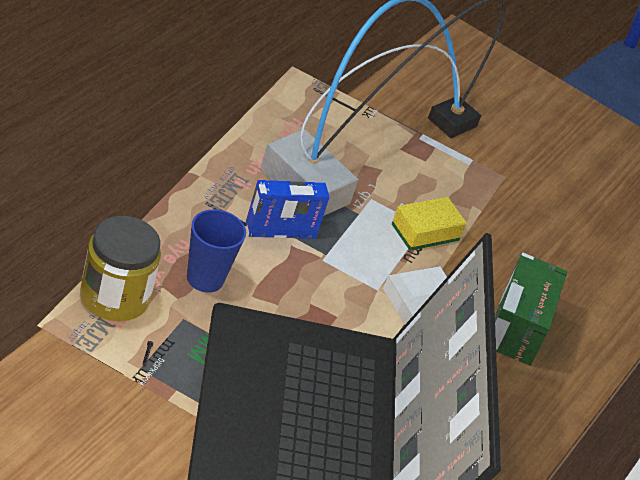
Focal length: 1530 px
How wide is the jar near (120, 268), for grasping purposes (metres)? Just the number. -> 0.09
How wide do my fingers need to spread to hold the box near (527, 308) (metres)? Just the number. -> 0.07
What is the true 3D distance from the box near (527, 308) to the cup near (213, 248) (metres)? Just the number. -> 0.42
